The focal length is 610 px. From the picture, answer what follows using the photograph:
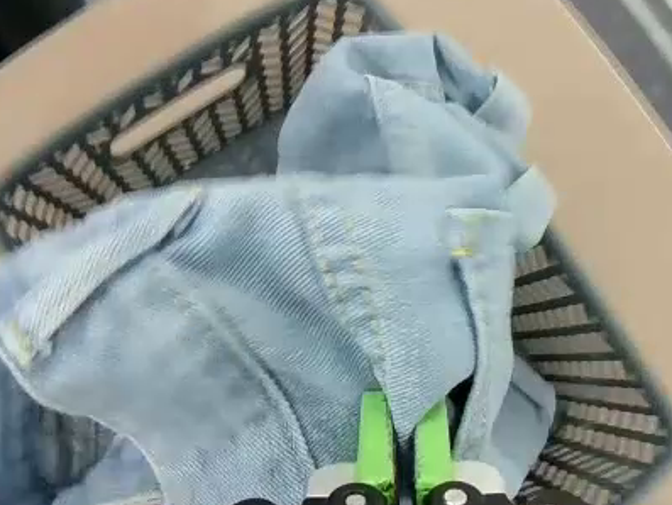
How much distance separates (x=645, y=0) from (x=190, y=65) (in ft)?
5.135

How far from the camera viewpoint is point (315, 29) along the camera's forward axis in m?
0.322

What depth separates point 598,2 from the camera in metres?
1.446

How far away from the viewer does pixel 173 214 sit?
14.0 cm

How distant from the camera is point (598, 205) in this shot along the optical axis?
0.410 meters

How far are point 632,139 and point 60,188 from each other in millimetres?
392

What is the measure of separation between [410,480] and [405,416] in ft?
0.054

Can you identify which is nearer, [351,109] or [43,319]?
[43,319]

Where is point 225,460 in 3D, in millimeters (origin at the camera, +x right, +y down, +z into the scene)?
(-29, 53, 150)

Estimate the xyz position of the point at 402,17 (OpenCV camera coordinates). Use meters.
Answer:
(0.046, -0.171, 0.423)

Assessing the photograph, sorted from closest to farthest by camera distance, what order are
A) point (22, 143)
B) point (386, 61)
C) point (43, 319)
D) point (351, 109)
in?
point (43, 319), point (351, 109), point (386, 61), point (22, 143)

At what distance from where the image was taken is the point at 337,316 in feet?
0.465

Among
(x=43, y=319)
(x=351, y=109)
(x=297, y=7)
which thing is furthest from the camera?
(x=297, y=7)

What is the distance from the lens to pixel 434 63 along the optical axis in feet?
0.768

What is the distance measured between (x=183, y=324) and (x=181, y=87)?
0.604 feet

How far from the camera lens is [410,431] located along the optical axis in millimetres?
133

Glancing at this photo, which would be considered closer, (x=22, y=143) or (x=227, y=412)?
(x=227, y=412)

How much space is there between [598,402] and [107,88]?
1.238 feet

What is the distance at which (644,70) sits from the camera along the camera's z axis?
1426 mm

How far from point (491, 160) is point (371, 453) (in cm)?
11.1

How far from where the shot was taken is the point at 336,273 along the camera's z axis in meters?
0.141

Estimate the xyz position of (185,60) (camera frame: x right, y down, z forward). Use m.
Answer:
(-0.073, -0.091, 0.278)

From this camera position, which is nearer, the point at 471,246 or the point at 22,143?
the point at 471,246
